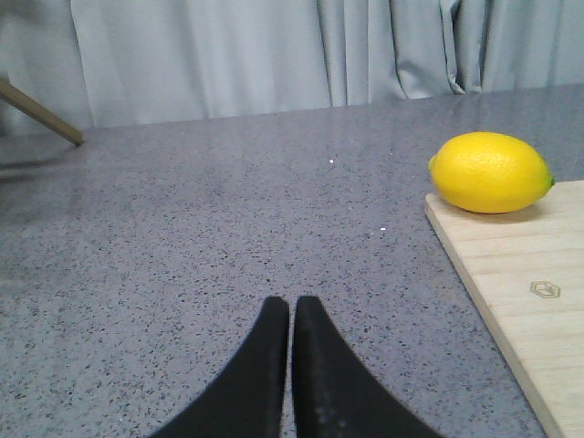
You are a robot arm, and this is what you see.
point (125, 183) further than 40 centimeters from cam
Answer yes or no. Yes
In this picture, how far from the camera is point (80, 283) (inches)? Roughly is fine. Approximately 15 inches
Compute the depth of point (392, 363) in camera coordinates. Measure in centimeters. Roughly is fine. Approximately 27 centimeters
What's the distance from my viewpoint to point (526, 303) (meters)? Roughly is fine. Approximately 0.28 meters
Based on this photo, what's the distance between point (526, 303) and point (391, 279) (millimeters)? Approximately 92 millimeters
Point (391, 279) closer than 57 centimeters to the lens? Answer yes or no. Yes
